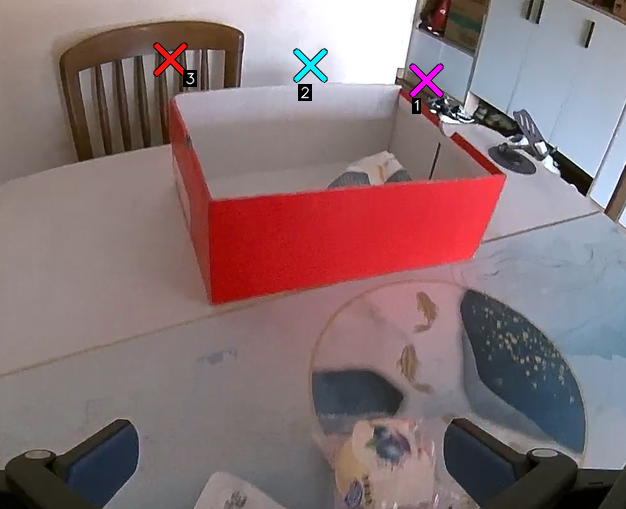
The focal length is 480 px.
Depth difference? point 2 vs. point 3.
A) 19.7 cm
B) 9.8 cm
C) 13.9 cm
A
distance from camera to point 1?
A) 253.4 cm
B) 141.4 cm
A
